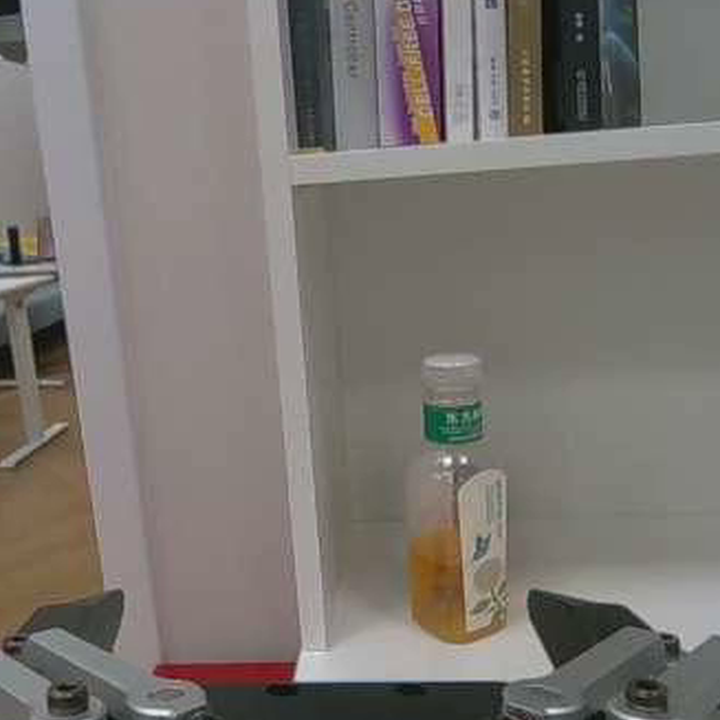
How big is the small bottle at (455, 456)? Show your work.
Physical size ~ 20.0 cm
Edge pixels: (453, 355), (459, 641)
Size in the image = sqrt((459 - 453)**2 + (641 - 355)**2) = 286 px
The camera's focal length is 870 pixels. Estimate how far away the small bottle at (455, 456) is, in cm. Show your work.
Depth = focal length * physical size / size in the image = 870 * 20.0 / 286 = 60.8 cm
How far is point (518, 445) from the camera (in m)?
0.79
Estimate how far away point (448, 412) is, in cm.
57.4
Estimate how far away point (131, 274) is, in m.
0.80
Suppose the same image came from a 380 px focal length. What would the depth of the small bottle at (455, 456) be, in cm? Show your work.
Depth = focal length * physical size / size in the image = 380 * 20.0 / 286 = 26.6 cm
